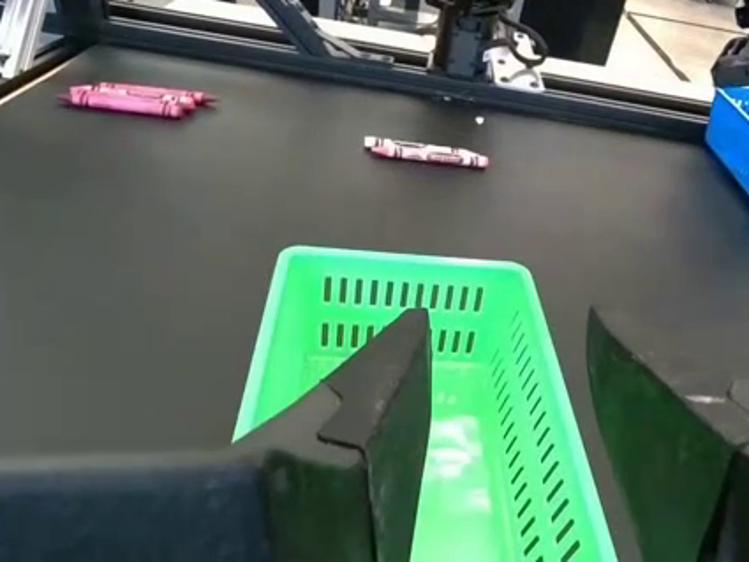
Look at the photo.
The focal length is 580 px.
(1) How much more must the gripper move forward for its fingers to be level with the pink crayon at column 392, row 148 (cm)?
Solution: 34.9 cm
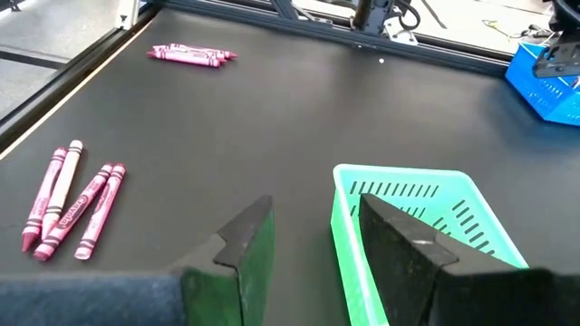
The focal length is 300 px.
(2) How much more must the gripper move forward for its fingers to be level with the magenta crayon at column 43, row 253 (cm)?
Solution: 5.6 cm
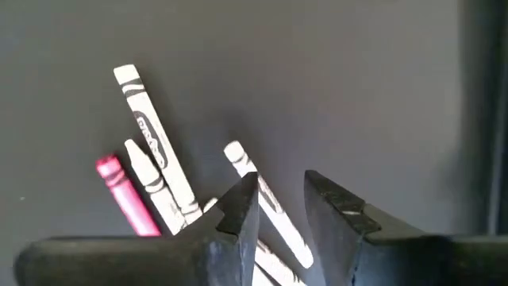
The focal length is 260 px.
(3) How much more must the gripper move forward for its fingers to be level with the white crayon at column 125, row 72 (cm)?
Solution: 1.8 cm
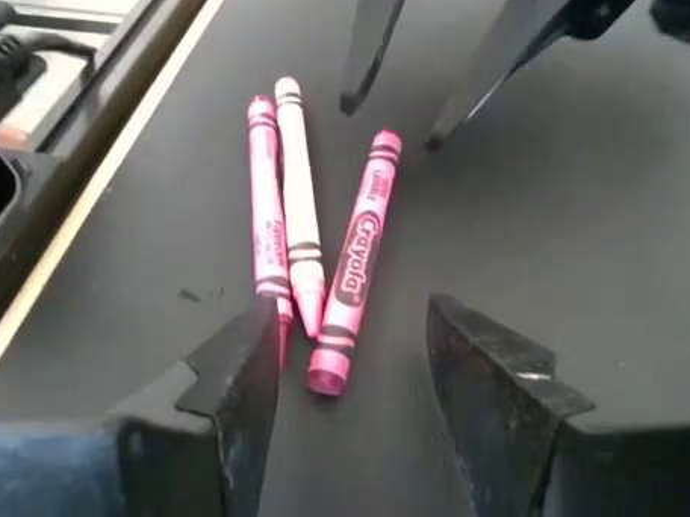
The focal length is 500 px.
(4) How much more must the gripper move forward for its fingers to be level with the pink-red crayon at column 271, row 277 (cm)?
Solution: 1.5 cm
